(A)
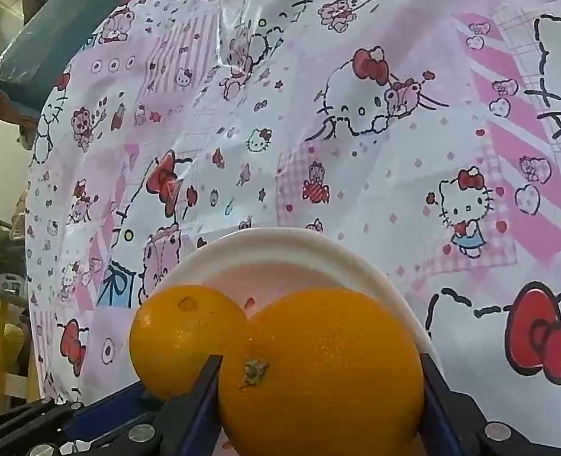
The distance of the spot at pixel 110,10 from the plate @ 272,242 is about 22.5 inches.
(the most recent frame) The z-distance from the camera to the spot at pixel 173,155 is 11.0 inches.
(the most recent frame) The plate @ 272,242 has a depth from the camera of 6.9 inches.
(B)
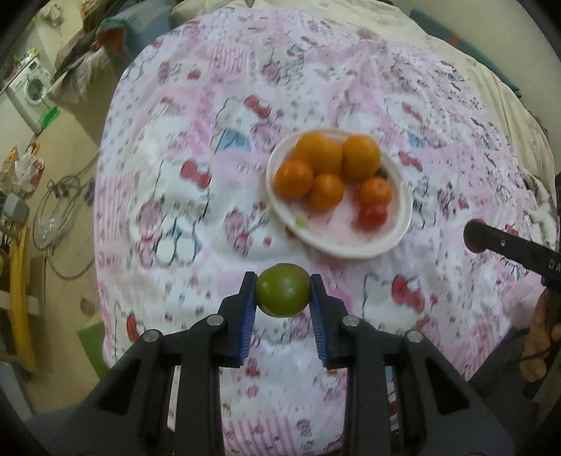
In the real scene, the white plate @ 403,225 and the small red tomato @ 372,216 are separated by 1.9 inches, point to point.
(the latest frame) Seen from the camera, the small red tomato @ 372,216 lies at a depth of 9.5 inches.
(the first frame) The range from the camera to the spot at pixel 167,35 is 14.7 inches.
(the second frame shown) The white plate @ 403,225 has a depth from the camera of 9.5 inches.
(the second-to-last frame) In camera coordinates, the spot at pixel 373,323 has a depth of 3.7 inches.
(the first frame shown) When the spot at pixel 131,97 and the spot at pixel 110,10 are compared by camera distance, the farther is the spot at pixel 110,10.
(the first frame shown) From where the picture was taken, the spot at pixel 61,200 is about 15.1 inches away.
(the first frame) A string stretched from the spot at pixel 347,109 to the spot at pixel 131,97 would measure 10.8 inches.
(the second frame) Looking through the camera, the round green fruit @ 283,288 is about 4.1 inches away.
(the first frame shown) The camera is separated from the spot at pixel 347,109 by 7.4 inches.
